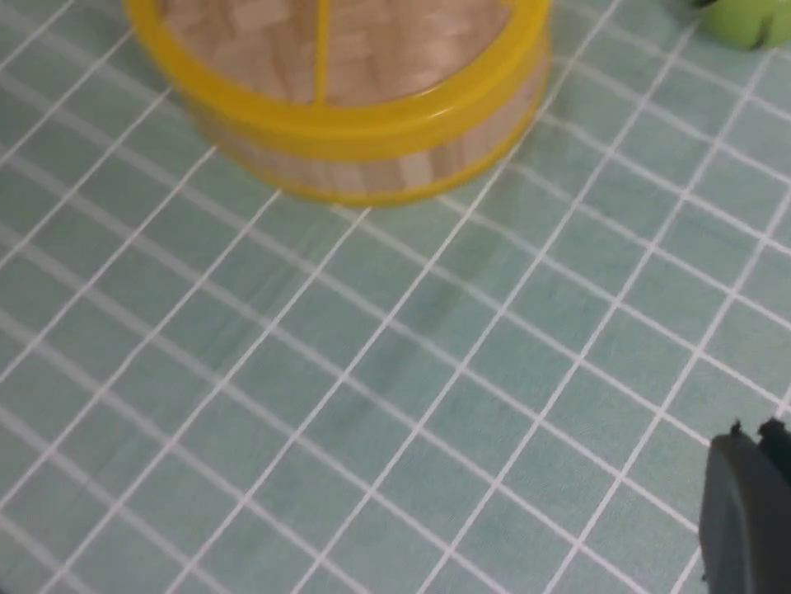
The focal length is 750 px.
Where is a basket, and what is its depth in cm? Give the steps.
Location: (383, 172)
Edges: (186, 103), (540, 103)
Span in the image = 540 - 186 = 354 px
Physical span ~ 19.1 cm
Depth = focal length * physical span / span in the image = 750 * 19.1 / 354 = 40.5 cm
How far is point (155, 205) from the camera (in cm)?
42.9
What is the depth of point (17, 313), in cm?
41.1
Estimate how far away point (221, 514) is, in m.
0.375
